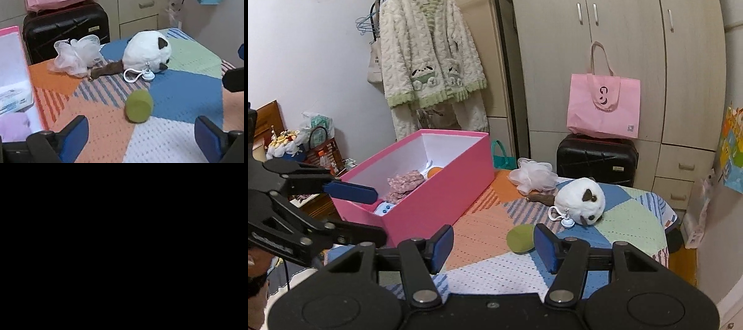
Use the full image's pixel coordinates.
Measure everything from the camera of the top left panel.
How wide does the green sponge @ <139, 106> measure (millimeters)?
I'd say 40 millimeters.
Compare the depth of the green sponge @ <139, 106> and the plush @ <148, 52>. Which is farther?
Farther: the plush
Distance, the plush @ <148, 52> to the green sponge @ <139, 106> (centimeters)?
Looks like 10.3 centimeters.
